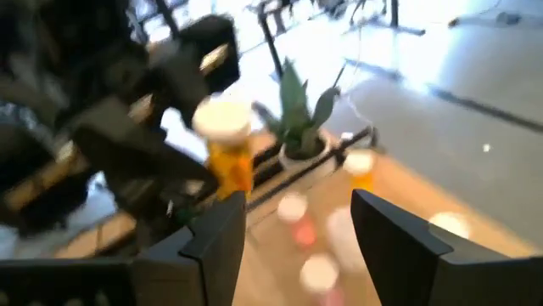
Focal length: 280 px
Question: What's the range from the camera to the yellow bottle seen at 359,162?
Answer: Approximately 276 millimeters.

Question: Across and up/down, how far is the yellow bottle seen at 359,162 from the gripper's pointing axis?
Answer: 72 millimeters right; 50 millimeters down.

